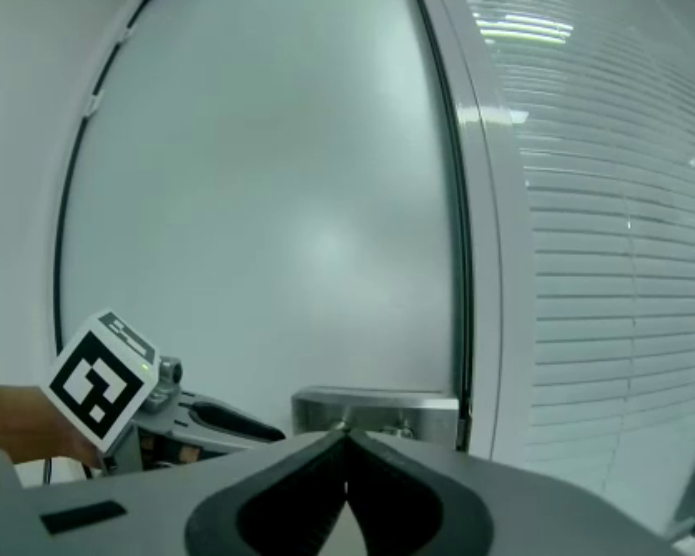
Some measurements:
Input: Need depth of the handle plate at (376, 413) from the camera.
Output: roughly 22.7 centimetres
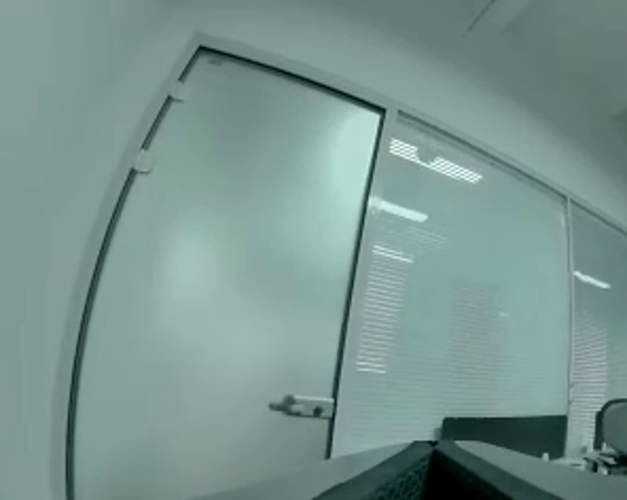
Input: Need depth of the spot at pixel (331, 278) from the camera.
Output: roughly 124.4 centimetres
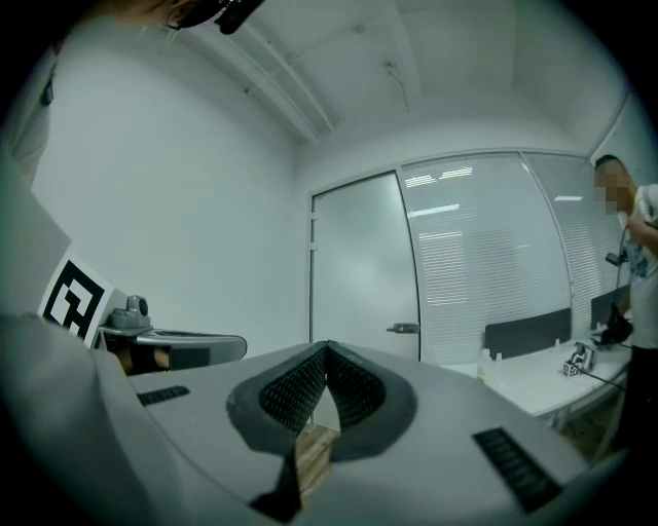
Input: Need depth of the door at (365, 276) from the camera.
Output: roughly 121.8 centimetres
